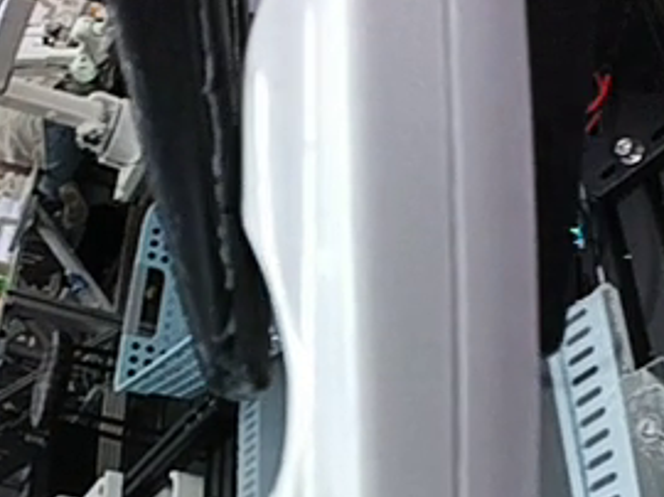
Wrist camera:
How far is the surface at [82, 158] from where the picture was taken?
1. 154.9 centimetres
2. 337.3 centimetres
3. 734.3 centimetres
2
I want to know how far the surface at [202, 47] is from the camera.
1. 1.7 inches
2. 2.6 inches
2
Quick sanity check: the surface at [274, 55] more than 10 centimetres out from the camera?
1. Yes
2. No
2
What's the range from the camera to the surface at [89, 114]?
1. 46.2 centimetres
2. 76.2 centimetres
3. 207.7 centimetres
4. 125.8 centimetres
4
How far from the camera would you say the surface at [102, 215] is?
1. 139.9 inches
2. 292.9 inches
1
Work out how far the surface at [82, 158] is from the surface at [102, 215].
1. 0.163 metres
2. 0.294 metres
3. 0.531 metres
2
